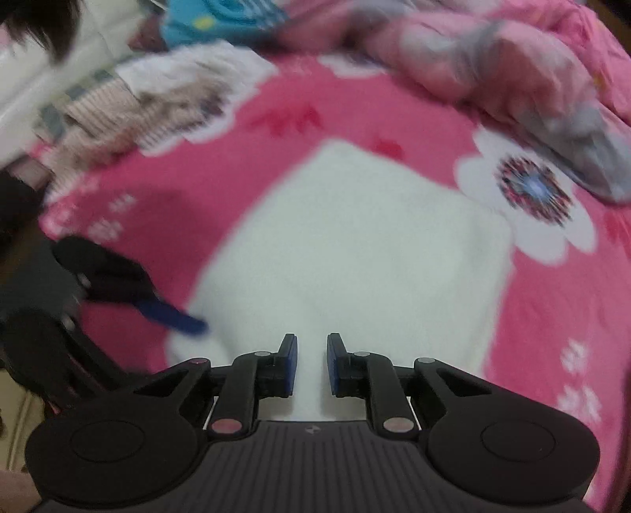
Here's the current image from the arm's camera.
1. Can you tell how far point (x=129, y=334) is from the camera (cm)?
It's about 24.3 centimetres away.
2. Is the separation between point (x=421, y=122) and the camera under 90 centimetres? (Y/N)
Y.
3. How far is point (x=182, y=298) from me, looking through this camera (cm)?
26.8 centimetres.
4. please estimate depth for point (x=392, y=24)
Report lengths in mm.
Depth: 423 millimetres.
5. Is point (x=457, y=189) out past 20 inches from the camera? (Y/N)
N.
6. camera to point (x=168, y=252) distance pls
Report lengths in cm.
29.8 centimetres.
